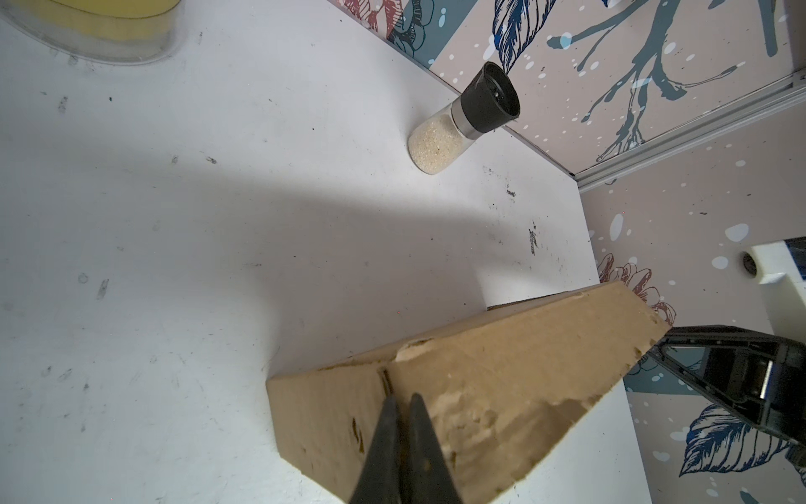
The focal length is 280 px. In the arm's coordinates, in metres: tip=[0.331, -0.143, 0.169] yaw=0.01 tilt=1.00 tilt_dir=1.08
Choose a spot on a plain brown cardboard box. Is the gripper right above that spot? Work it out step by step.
Plain brown cardboard box: at (510, 371)
Going straight down, the gripper lands at: (353, 401)
Offset right in the picture ≈ 0.057 m
Offset up in the picture ≈ 0.009 m
Picture right, in the arm's axes = (cos(yaw), sin(yaw)) = (cos(0.01), sin(0.01)) = (1.000, 0.010)
Picture up, in the arm's axes = (-sin(yaw), cos(yaw)) = (-0.010, 1.000)
Move = offset right × picture right + offset up × picture up = 0.057 × (1.000, 0.010) + 0.009 × (-0.010, 1.000) = (0.057, 0.010) m
Goal = tip + move = (0.331, -0.143) + (0.057, 0.010) = (0.388, -0.133) m
Length of the move = √(0.057² + 0.010²) = 0.058 m
Lined up (within 0.02 m)? 0.058 ≥ 0.02, so no
